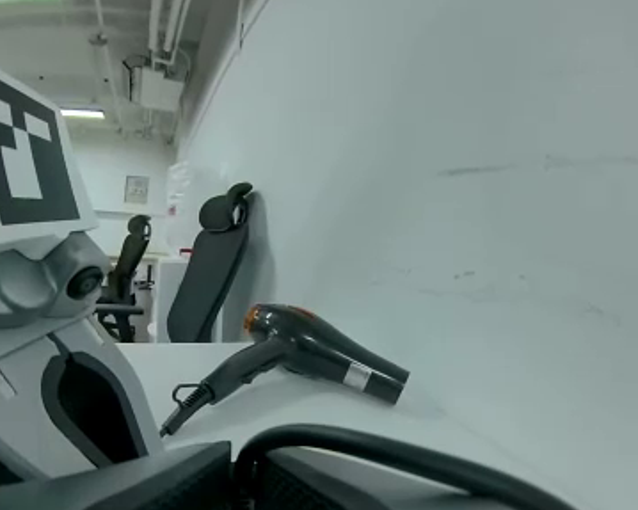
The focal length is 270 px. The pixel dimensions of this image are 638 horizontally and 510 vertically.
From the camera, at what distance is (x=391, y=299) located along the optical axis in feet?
1.373

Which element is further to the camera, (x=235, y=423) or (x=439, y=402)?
(x=439, y=402)

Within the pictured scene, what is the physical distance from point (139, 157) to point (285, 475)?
15.951 ft

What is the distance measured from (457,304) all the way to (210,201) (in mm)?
949

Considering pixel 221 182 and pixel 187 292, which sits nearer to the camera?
pixel 187 292

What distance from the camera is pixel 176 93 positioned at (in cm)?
282.8

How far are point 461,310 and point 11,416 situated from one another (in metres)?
0.395

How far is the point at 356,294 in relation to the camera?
48.3 cm

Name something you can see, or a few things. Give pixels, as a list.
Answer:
- black cord (434, 470)

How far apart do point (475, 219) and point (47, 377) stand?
0.407 m

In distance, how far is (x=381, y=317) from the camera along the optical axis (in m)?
0.428

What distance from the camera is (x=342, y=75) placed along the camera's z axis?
0.588 meters

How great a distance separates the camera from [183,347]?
0.364 metres

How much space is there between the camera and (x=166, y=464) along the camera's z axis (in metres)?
0.063

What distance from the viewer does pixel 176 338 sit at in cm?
86.4

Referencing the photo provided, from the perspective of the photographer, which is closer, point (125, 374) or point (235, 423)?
point (125, 374)

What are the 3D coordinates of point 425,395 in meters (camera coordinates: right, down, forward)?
(0.152, 0.180, 0.331)

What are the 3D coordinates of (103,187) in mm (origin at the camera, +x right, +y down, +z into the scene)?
(-3220, -1230, 3379)
